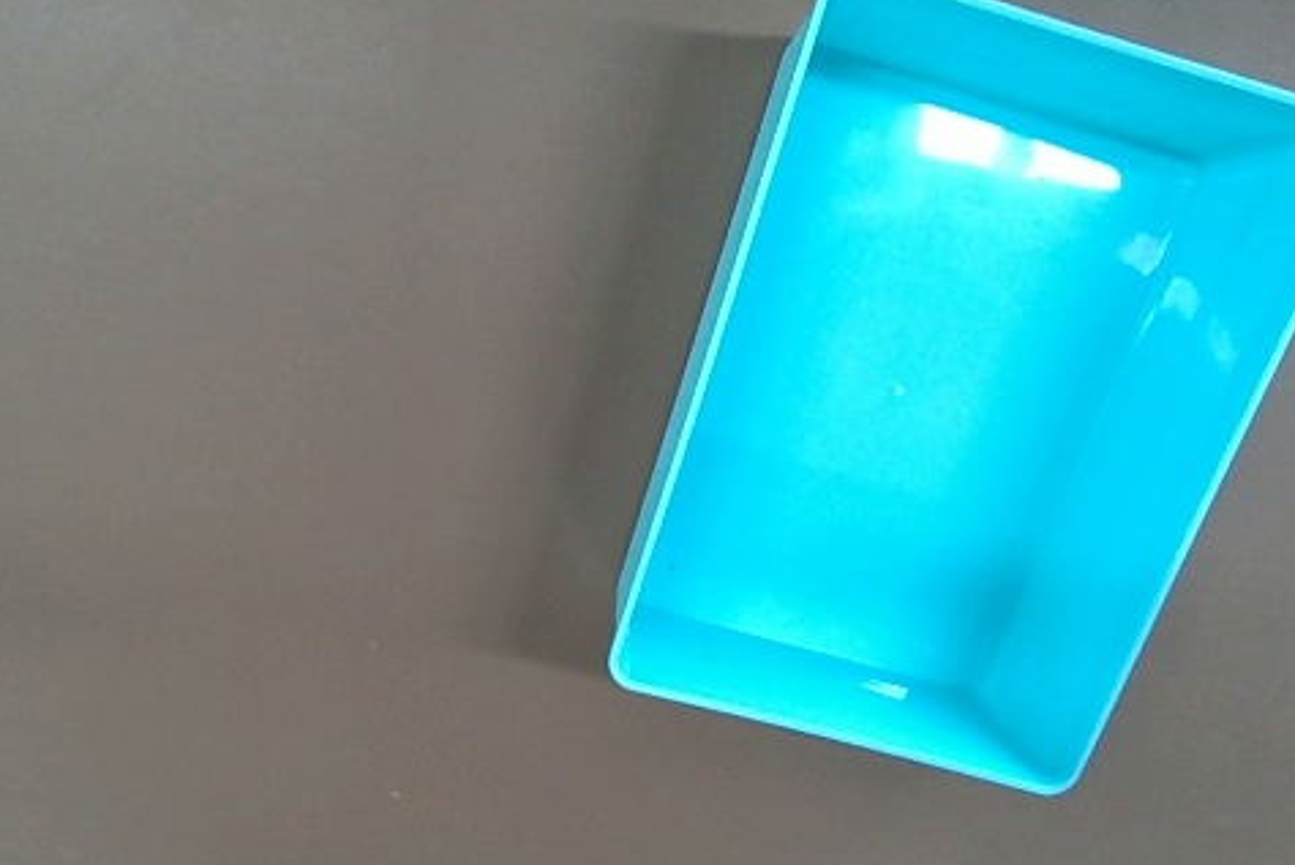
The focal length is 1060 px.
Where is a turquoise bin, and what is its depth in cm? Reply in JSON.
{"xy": [1026, 255], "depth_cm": 53.4}
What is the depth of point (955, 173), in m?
0.523
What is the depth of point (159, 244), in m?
0.539
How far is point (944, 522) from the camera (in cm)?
57.6
